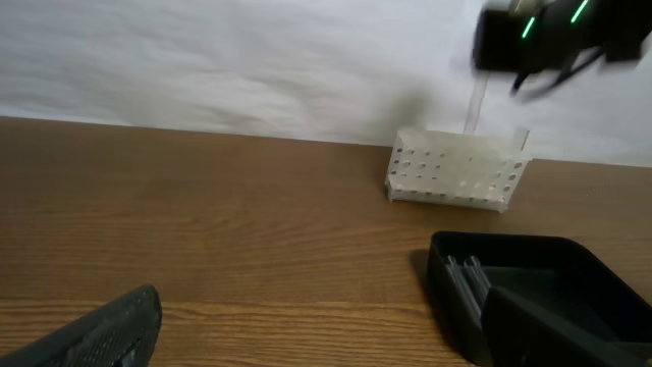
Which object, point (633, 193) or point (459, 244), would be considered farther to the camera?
point (633, 193)

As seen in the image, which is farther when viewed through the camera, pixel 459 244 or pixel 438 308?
pixel 459 244

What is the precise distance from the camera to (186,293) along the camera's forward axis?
30.1cm

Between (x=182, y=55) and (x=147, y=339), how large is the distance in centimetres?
55.9

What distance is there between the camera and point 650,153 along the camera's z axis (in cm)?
71.4

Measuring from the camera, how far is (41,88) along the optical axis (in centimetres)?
56.2

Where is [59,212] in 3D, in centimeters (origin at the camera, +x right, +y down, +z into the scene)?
(-30.1, 3.2, 37.7)

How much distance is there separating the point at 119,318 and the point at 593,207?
0.682 meters

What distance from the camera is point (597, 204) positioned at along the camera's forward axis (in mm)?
553

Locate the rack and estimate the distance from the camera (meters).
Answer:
(459,175), 0.483 meters

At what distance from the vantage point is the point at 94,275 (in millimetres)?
306

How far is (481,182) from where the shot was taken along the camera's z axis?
0.491 meters

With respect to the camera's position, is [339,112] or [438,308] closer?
[438,308]

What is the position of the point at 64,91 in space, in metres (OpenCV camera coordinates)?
(-0.443, -0.162, 0.566)

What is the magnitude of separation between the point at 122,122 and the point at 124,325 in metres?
0.626

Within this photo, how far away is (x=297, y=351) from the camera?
10.44 inches

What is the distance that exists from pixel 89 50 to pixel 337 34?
410 mm

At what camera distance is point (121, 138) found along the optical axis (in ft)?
1.827
